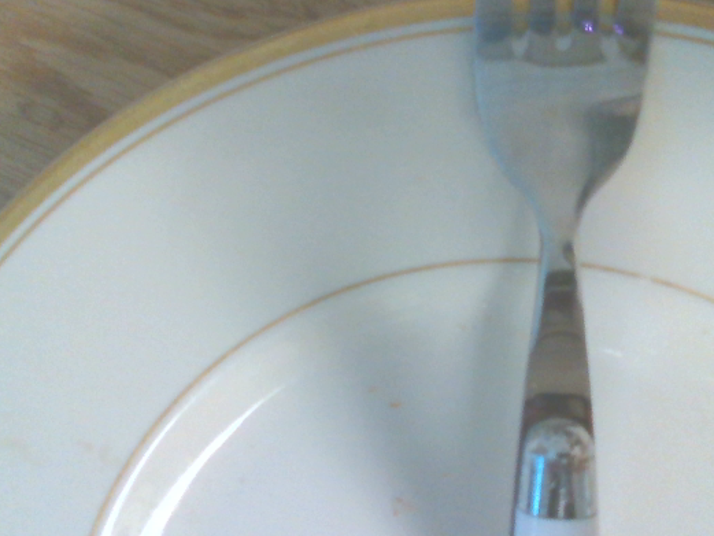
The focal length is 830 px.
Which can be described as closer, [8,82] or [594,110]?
[594,110]

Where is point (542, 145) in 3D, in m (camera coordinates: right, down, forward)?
(0.031, -0.020, 0.139)

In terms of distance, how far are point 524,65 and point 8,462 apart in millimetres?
111

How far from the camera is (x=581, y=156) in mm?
139

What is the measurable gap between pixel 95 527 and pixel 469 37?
0.11 meters

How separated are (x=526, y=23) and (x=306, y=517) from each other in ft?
0.32

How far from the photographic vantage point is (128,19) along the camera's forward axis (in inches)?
6.60

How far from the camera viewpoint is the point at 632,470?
0.15m

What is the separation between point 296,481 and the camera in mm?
157

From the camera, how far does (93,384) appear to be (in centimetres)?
14.9

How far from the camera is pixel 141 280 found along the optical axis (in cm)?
14.6

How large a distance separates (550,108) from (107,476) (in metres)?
0.10

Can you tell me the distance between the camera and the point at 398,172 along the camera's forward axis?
0.479ft

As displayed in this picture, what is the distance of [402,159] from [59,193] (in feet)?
0.19

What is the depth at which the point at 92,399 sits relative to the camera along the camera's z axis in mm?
149

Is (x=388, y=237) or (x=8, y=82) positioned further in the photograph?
(x=8, y=82)

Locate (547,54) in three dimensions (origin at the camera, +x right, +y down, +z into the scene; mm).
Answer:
(31, -35, 137)

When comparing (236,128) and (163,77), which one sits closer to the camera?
(236,128)

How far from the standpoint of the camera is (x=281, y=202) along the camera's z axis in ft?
0.48

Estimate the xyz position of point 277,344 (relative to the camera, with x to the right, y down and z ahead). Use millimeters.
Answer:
(-15, 14, 156)

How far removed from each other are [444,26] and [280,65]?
28 mm
